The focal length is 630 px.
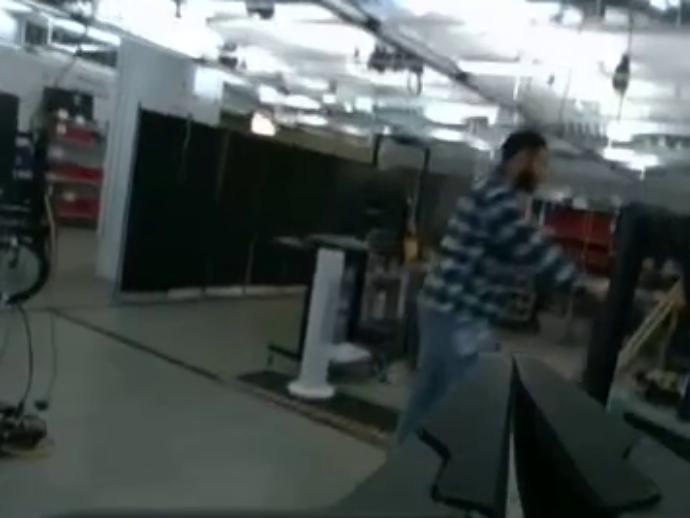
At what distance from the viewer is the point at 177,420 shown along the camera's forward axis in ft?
10.626

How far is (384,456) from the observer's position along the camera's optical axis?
9.819 feet

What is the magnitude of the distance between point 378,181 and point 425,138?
533 millimetres

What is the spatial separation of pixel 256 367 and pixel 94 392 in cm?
94.9

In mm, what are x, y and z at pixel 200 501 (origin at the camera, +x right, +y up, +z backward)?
(-546, -939, -2528)

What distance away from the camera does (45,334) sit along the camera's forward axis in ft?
13.736

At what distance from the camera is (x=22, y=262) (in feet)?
11.632

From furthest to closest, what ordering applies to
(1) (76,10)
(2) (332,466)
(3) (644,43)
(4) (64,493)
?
(1) (76,10), (3) (644,43), (2) (332,466), (4) (64,493)

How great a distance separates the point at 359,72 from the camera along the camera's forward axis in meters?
5.322

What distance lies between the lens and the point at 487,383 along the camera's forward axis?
0.089 m

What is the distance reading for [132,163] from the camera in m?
5.013

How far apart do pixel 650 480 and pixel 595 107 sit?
5173 mm

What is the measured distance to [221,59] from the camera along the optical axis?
547.0cm

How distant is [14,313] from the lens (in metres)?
4.333

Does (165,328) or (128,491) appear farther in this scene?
(165,328)

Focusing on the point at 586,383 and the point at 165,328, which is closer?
the point at 586,383

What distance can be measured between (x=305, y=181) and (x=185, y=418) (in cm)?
258.3

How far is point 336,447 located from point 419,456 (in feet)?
10.253

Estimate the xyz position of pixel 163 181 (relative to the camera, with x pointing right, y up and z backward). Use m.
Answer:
(-1.353, 0.590, -5.110)

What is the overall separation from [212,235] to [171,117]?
94.7cm

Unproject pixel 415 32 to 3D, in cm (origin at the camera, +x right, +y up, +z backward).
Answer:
(58.6, 184.3, -510.5)

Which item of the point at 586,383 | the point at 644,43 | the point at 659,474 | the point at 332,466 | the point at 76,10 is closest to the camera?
the point at 659,474

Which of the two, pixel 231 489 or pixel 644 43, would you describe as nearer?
pixel 231 489
